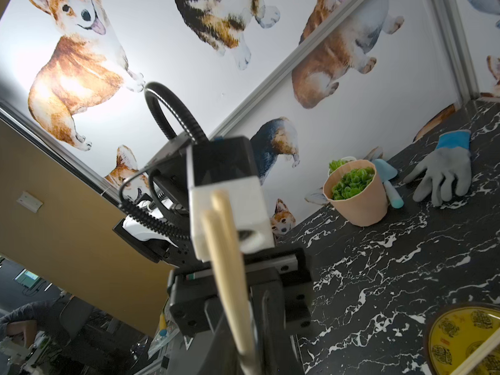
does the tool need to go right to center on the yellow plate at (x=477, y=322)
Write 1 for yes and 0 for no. 1
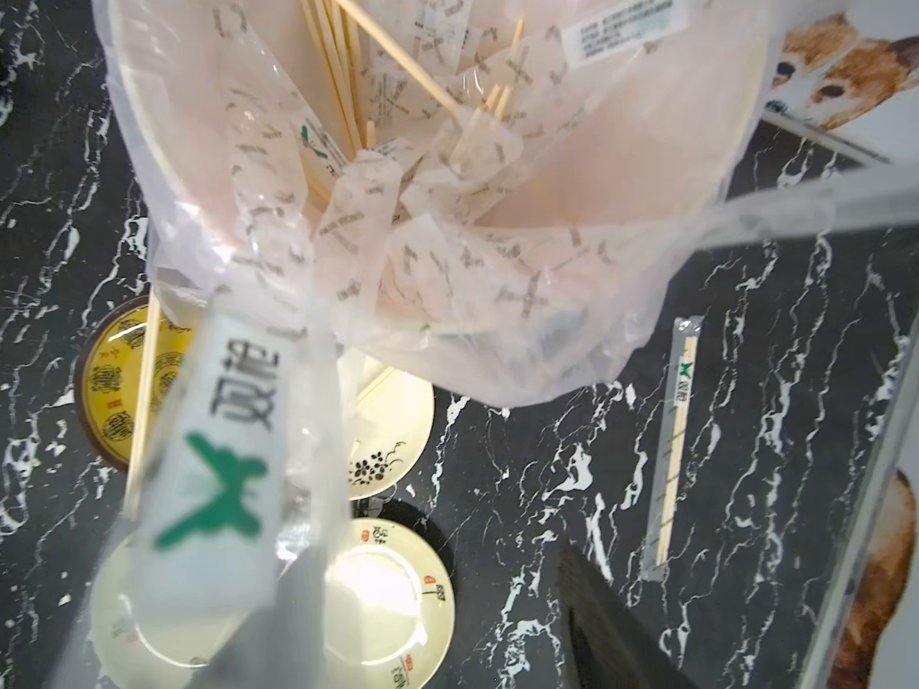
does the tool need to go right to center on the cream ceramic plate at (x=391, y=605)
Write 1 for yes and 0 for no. 0
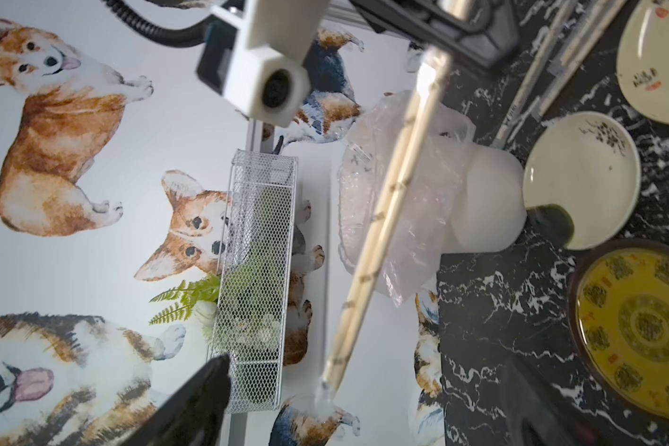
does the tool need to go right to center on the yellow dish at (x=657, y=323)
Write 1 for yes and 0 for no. 1
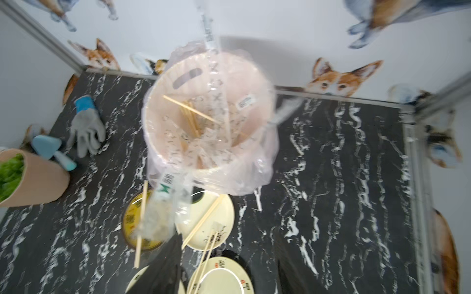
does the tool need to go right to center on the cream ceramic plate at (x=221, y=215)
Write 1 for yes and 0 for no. 0
